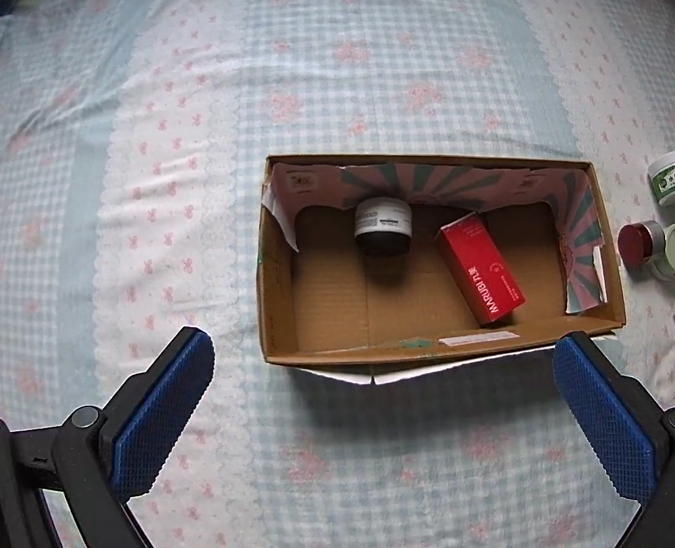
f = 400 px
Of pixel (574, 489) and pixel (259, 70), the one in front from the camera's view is pixel (574, 489).
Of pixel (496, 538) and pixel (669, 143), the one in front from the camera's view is pixel (496, 538).
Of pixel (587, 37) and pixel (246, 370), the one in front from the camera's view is pixel (246, 370).
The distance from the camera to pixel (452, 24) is 19 in.
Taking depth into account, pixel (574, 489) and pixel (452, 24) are 24 in apart.
